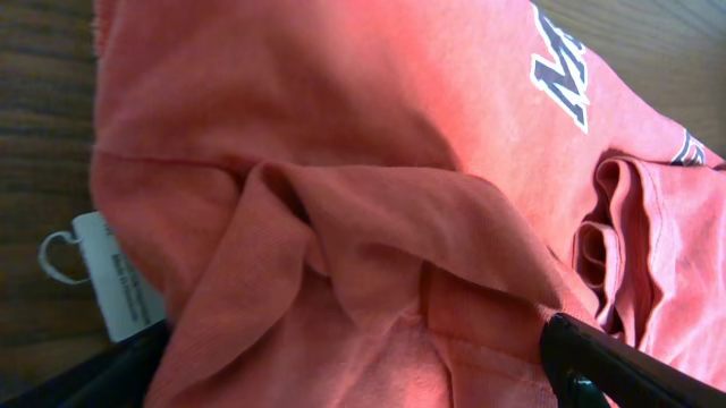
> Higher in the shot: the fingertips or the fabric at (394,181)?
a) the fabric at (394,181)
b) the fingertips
a
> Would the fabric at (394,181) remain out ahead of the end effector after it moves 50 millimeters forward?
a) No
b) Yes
a
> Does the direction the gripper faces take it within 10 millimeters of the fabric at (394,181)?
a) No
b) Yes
a
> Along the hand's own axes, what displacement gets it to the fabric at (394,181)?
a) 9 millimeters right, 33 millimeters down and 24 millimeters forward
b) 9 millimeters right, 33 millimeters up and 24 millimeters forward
b
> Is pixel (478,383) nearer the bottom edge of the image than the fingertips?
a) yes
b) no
a
